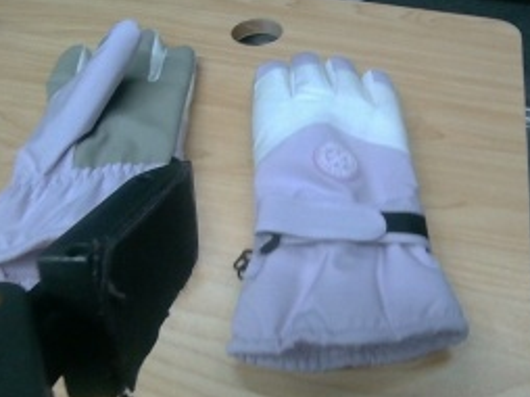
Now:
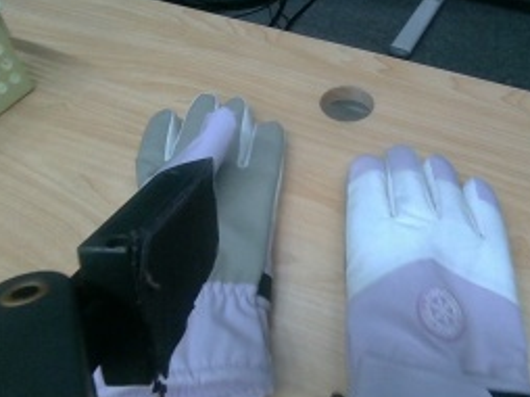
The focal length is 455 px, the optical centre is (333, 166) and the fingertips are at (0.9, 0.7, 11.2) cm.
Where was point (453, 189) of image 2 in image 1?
[351, 75]
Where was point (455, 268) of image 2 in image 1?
[351, 130]
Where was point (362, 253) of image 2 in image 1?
[265, 129]
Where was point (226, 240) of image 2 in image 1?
[136, 133]
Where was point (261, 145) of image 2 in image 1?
[171, 62]
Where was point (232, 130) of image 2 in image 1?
[136, 39]
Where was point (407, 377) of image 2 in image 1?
[305, 207]
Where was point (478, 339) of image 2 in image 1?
[372, 181]
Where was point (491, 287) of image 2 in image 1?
[384, 142]
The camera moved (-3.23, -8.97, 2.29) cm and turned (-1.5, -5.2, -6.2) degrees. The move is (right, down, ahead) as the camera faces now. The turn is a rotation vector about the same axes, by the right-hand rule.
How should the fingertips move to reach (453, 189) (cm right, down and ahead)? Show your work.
Match in image 1: (351, 75)
Lens distortion: small
Corrected for the turn = (351, 75) rotated by (1.5, 5.2, 6.2) degrees = (403, 66)
Disparity in y = 66 - 189 = -123 px
Pixels from centre = 66 - 166 = -100 px
Depth = (focal length * move down - pixels from centre * move ahead) / disparity = (455 * (-8.97) - (-100) * 2.29) / (-123) = (-4081.35 - (-229)) / (-123) = -3852.35 / (-123) = 31.3 cm
Right of the camera = (x - centre x) * depth / focal length = (453 - 333) * 31.3 / 455 = 8.3 cm
Down from the camera = (y - centre y) * depth / focal length = (189 - 166) * 31.3 / 455 = 1.6 cm
Offset = (right, down, depth) - fingertips = (8.3, 1.6, 31.3) - (0.9, 0.7, 11.2) = (7.4, 0.9, 20.1) cm
If I closed now, would that point be between the fingertips? no
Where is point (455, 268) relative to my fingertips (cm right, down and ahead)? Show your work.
Match in image 1: (351, 130)
Lens distortion: small
Corrected for the turn = (351, 130) rotated by (1.5, 5.2, 6.2) degrees = (397, 122)
Disparity in y = 122 - 268 = -146 px
Pixels from centre = 122 - 166 = -44 px
Depth = (focal length * move down - pixels from centre * move ahead) / disparity = (455 * (-8.97) - (-44) * 2.29) / (-146) = (-4081.35 - (-100.76)) / (-146) = -3980.59 / (-146) = 27.3 cm
Right of the camera = (x - centre x) * depth / focal length = (455 - 333) * 27.3 / 455 = 7.3 cm
Down from the camera = (y - centre y) * depth / focal length = (268 - 166) * 27.3 / 455 = 6.1 cm
Offset = (right, down, depth) - fingertips = (7.3, 6.1, 27.3) - (0.9, 0.7, 11.2) = (6.4, 5.4, 16.1) cm
If I closed now, would that point be between the fingertips? no
